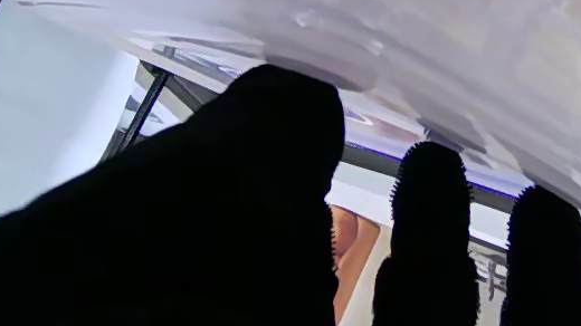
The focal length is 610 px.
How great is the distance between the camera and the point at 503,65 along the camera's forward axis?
101 mm

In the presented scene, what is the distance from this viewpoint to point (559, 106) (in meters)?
0.109

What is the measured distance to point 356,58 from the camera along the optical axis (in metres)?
0.097

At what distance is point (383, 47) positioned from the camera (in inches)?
3.66

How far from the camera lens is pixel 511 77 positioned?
10.2 cm

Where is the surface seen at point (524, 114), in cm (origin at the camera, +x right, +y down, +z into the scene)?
(4.2, -0.9, 10.6)

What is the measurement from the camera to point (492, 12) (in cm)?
9.8

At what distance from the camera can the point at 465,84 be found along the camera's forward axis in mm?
99

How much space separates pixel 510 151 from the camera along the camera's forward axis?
4.50 inches

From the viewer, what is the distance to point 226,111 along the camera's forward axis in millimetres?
92
